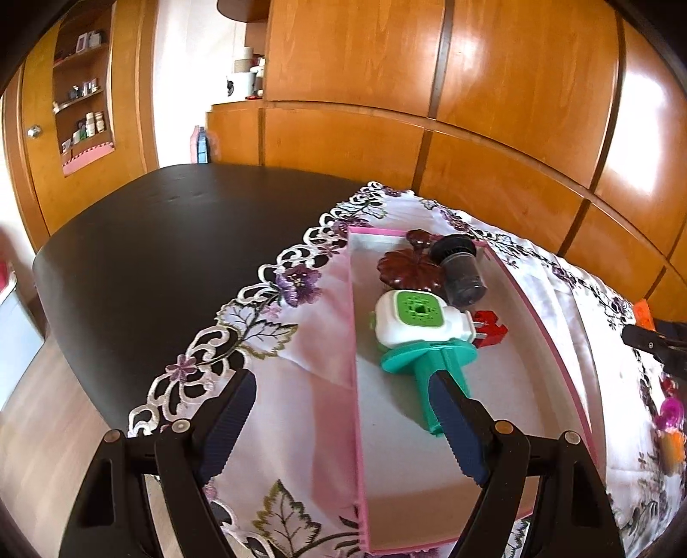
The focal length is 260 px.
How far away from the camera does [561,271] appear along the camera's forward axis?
0.358 metres

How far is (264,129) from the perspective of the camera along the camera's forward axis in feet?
1.706

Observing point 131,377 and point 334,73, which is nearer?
point 131,377

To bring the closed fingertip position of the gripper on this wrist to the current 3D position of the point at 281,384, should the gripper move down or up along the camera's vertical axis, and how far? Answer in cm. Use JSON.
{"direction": "down", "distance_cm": 2.4}

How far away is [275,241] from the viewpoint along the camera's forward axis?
12.26 inches

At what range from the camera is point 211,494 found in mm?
114

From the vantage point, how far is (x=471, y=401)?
0.276 feet

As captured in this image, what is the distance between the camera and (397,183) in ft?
1.678

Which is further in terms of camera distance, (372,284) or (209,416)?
(372,284)

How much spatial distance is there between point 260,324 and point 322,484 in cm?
13.6

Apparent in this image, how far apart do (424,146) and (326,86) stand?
0.240m

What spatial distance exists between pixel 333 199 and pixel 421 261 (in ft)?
0.771

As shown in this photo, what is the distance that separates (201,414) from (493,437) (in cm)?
9.7

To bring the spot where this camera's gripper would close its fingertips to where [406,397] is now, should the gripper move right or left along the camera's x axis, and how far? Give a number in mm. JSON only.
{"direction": "right", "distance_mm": 46}

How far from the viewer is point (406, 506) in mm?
117

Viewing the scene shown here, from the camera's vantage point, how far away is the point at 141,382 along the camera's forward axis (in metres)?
0.157

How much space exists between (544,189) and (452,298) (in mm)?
411

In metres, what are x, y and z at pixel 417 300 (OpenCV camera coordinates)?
(0.055, 0.000, 0.189)

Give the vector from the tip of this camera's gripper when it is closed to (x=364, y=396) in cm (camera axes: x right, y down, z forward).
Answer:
(1.6, 3.2, 4.1)

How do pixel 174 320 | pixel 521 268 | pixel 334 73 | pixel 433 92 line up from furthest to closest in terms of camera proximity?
1. pixel 334 73
2. pixel 433 92
3. pixel 521 268
4. pixel 174 320

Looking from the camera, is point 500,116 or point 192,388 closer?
point 192,388

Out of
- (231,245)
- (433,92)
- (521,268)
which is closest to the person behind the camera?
(231,245)

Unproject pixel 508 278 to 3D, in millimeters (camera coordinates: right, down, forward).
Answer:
(189, -24, 255)

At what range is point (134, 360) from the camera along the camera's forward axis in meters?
0.170

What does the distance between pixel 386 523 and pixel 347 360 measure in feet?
0.398

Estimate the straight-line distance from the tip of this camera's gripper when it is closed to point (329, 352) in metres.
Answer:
0.070

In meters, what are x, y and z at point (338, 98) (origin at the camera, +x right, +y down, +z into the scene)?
(-0.006, -0.411, 0.424)
